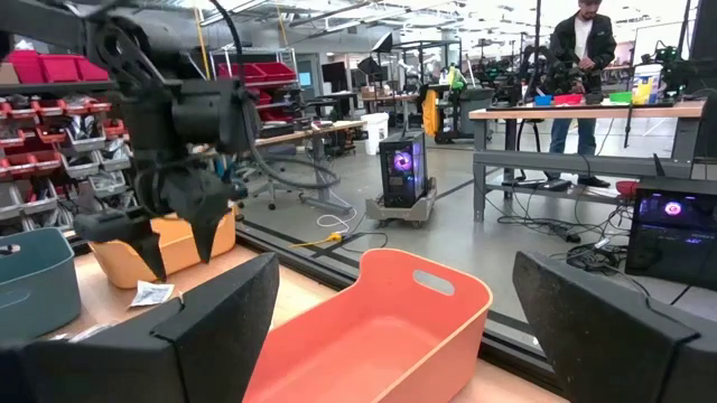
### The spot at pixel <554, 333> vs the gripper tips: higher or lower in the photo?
lower

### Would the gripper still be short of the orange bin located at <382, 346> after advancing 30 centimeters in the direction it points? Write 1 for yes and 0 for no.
0

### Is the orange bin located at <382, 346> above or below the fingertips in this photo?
below

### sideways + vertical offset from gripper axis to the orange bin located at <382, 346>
1.1 centimeters right / 19.5 centimeters down

